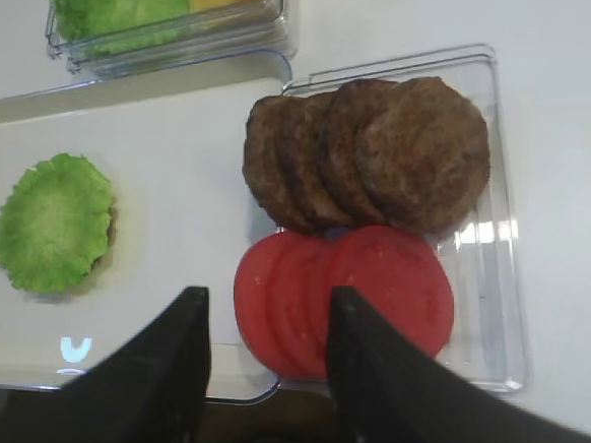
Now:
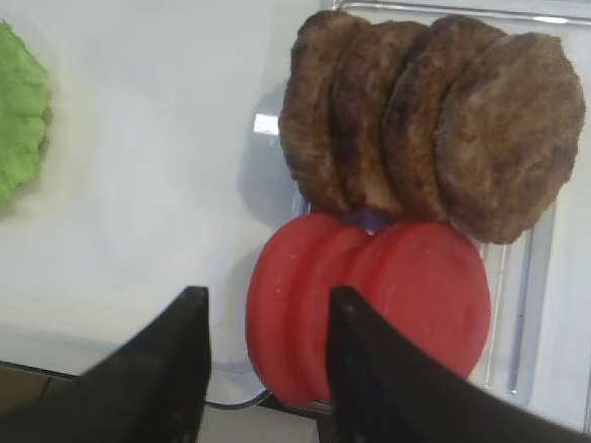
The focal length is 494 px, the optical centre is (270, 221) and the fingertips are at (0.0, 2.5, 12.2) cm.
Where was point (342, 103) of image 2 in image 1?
[283, 149]
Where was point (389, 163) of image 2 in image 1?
[328, 185]
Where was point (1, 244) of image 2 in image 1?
[87, 309]
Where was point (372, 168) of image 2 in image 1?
[315, 190]
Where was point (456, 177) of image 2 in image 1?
[375, 184]
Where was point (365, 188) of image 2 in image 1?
[313, 205]
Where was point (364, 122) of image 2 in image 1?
[299, 158]
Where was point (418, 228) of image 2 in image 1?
[363, 229]
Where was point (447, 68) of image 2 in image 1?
[353, 113]
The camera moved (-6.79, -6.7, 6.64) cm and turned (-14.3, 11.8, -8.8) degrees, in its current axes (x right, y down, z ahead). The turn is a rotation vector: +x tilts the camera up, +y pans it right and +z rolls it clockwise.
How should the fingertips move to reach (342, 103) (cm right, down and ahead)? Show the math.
Same point in image 1: (283, 149)
Lens distortion: small
Without the rotation = (283, 149) rotated by (14.3, -11.8, 8.8) degrees = (199, 8)
Parallax in x = 199 - 342 = -143 px
Pixels from centre = 199 - 270 = -71 px
Depth = (focal length · move right - pixels from centre · move ahead) / parallax = (494 · (-6.79) - (-71) · 6.64) / (-143) = (-3354.26 - (-471.44)) / (-143) = -2882.82 / (-143) = 20.2 cm
Right of the camera = (x - centre x) · depth / focal length = (342 - 270) · 20.2 / 494 = 2.9 cm
Down from the camera = (y - centre y) · depth / focal length = (103 - 221) · 20.2 / 494 = -4.8 cm
From the fingertips = (right, down, depth) - fingertips = (2.9, -4.8, 20.2) - (0.0, 2.5, 12.2) = (2.9, -7.3, 8.0) cm
Is that point where the fingertips would close? no
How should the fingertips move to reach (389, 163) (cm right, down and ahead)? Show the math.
Same point in image 1: (328, 185)
Lens distortion: small
Without the rotation = (328, 185) rotated by (14.3, -11.8, 8.8) degrees = (241, 58)
Parallax in x = 241 - 389 = -148 px
Pixels from centre = 241 - 270 = -29 px
Depth = (focal length · move right - pixels from centre · move ahead) / parallax = (494 · (-6.79) - (-29) · 6.64) / (-148) = (-3354.26 - (-192.56)) / (-148) = -3161.7 / (-148) = 21.4 cm
Right of the camera = (x - centre x) · depth / focal length = (389 - 270) · 21.4 / 494 = 5.2 cm
Down from the camera = (y - centre y) · depth / focal length = (163 - 221) · 21.4 / 494 = -2.5 cm
From the fingertips = (right, down, depth) - fingertips = (5.2, -2.5, 21.4) - (0.0, 2.5, 12.2) = (5.2, -5.0, 9.2) cm
Is that point where the fingertips would close? no
